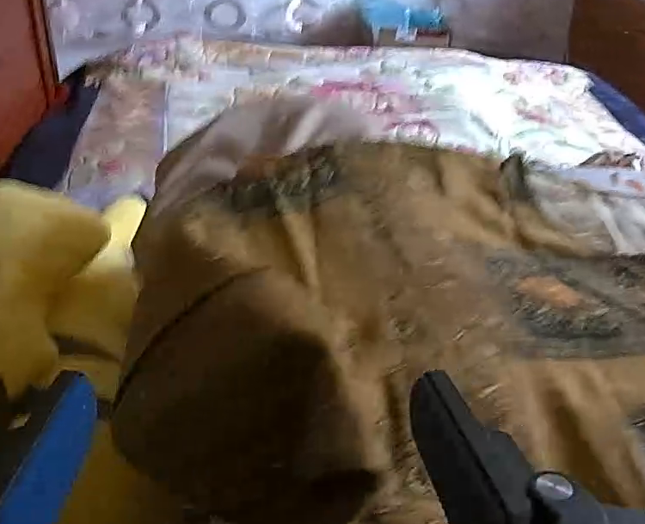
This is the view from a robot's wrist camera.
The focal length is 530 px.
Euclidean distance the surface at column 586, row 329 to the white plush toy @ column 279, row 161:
Not in this picture
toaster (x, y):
Not in the image
